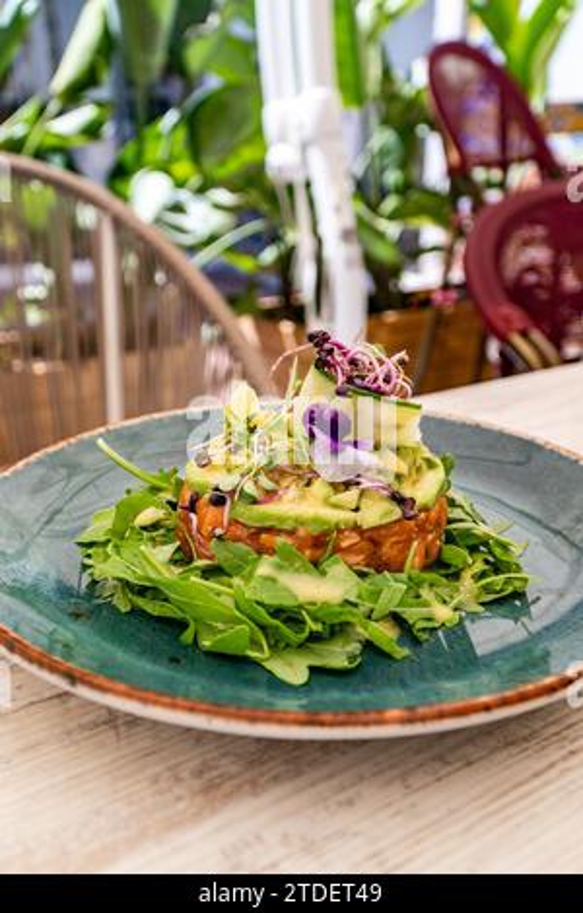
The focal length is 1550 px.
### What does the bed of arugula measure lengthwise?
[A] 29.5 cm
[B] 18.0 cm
[B] 18.0 cm

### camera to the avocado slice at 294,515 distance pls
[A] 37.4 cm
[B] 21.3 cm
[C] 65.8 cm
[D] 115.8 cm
[C] 65.8 cm

